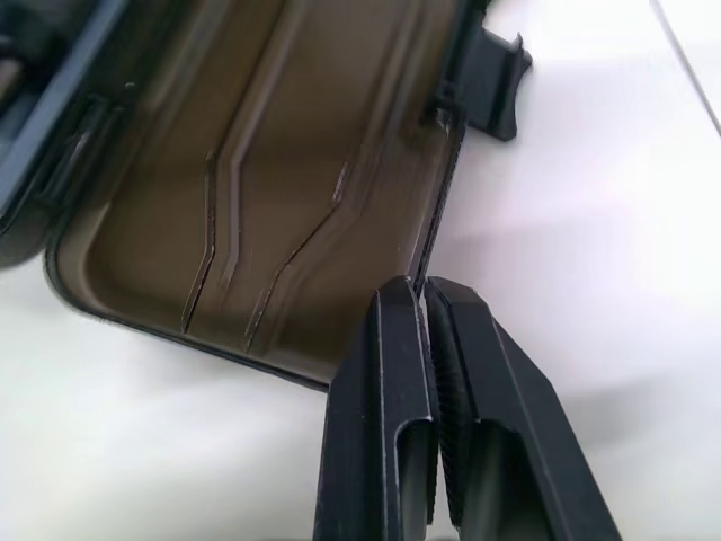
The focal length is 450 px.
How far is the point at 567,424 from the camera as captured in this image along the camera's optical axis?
6.0cm

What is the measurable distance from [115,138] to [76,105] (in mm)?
10

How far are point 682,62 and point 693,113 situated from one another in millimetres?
22

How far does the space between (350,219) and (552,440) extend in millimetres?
70

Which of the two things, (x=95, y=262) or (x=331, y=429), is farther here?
(x=95, y=262)

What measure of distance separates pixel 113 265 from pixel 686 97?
0.20 meters

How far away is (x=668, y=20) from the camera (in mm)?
172

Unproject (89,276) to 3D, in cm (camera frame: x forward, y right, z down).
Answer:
(10.0, -6.0, 0.1)

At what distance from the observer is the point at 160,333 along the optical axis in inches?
3.87

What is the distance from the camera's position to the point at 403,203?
0.381 feet

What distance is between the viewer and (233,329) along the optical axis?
3.92 inches

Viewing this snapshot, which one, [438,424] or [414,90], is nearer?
[438,424]

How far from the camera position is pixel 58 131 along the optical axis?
99 millimetres

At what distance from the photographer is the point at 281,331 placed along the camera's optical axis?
10.1 cm

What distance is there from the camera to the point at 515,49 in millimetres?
150

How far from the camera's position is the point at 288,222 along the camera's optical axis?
110 millimetres

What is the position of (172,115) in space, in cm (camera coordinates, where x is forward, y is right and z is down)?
(11.4, -4.7, -4.0)

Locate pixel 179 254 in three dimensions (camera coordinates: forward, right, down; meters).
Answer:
(0.104, -0.041, -0.004)

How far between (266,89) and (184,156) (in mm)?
29

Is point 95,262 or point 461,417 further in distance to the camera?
point 95,262
